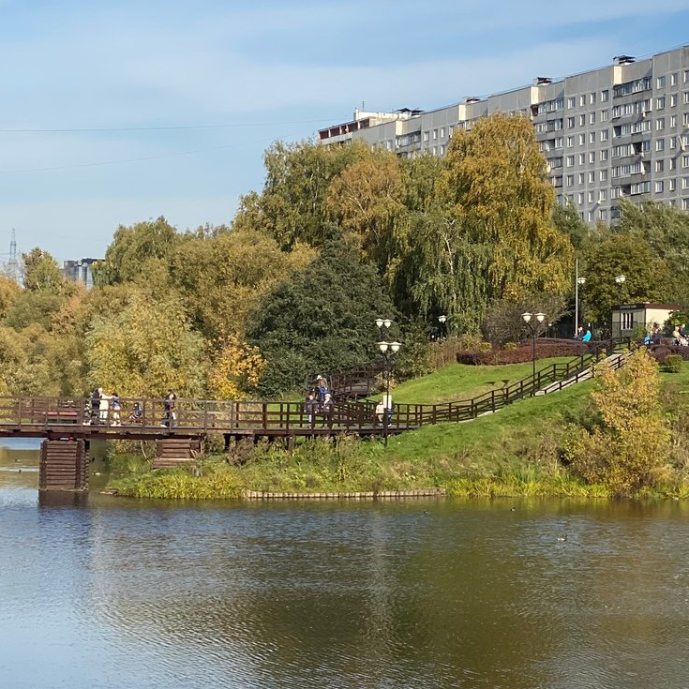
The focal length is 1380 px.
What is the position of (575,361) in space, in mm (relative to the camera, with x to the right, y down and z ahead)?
(12238, 901, 73175)

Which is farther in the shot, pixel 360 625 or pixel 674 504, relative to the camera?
pixel 674 504

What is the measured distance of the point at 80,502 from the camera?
51.2 m

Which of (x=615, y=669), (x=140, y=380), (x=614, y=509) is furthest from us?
(x=140, y=380)

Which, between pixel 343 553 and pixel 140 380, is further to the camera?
pixel 140 380

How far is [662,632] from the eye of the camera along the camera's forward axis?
29.7m

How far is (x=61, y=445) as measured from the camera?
2130 inches

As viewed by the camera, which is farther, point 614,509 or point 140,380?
point 140,380

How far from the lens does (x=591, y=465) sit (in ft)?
177

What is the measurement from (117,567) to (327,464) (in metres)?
18.3

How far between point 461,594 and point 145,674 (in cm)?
979

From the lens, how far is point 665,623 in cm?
3047

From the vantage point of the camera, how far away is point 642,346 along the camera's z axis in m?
65.8

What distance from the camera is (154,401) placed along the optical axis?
2139 inches

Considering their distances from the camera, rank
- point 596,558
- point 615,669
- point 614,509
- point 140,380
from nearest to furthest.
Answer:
point 615,669, point 596,558, point 614,509, point 140,380

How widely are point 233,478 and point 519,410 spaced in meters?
13.8

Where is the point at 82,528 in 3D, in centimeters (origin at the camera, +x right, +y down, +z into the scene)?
(-829, 582, 4456)

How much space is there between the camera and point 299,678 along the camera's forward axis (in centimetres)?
2576

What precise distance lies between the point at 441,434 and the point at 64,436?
15.2 m

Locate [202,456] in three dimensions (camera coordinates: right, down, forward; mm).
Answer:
(-5667, 4474, 55643)

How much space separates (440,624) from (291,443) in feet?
86.9

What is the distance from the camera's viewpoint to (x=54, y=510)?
4910 centimetres

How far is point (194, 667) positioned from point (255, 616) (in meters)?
4.39
